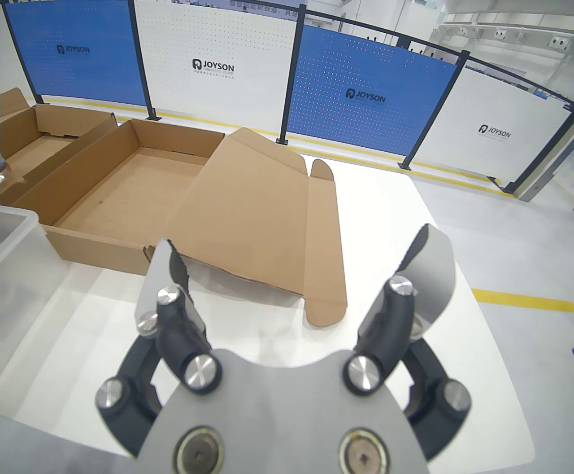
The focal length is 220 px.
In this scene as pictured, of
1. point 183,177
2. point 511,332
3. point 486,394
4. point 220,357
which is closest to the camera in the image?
point 220,357

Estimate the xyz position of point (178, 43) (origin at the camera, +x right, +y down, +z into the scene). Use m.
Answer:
(-0.999, -1.701, 1.873)

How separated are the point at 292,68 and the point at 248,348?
7.753ft

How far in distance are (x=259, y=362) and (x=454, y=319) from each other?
0.295 m

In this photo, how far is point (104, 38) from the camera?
1.836 metres

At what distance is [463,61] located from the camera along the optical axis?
5.670 feet

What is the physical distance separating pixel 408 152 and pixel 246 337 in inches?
109.35

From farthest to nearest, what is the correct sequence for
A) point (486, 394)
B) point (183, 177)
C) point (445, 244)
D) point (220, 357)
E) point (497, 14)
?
point (497, 14), point (183, 177), point (486, 394), point (445, 244), point (220, 357)

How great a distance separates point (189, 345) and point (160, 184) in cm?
42.6

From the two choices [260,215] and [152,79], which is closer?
[260,215]

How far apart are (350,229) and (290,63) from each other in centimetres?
215.7

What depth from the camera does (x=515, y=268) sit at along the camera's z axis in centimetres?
156.4

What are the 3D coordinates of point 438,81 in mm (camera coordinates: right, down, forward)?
(1395, -1340, 1868)

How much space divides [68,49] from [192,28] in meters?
1.378

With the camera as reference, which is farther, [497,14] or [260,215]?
[497,14]

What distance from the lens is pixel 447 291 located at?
0.259 feet

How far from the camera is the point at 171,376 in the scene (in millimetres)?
216

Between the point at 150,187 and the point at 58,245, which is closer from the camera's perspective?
the point at 58,245

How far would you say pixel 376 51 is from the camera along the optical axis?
5.856 ft

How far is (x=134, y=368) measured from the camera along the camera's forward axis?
69 mm

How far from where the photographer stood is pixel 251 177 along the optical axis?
15.76 inches

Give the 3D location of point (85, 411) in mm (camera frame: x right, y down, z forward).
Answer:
(-195, 178, 183)

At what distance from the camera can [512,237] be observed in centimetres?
183.1
